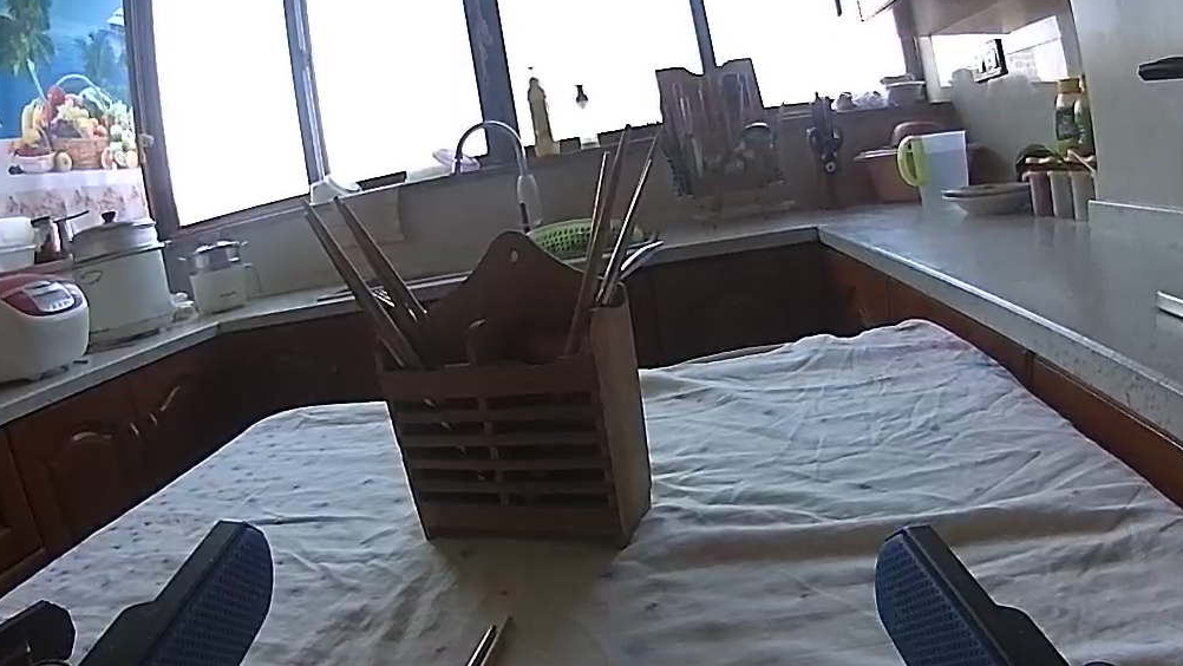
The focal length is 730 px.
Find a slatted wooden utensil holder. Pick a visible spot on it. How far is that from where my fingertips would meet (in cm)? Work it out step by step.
Where the fingertips would meet: pixel (575, 516), depth ~ 12.9 cm
Slatted wooden utensil holder: pixel (517, 451), depth ~ 41.7 cm
Ahead = object depth - fingertip depth = 41.7 - 12.9 = 28.8 cm
Right of the fingertips ~ -3.1 cm
Down from the fingertips ~ 4.2 cm
Straight-line distance = sqrt(ahead**2 + right**2 + down**2) = sqrt(28.8**2 + (-3.1)**2 + 4.2**2) = 29.3 cm
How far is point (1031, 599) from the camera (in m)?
0.258
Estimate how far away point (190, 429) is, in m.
1.491
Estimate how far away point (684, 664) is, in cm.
28.4
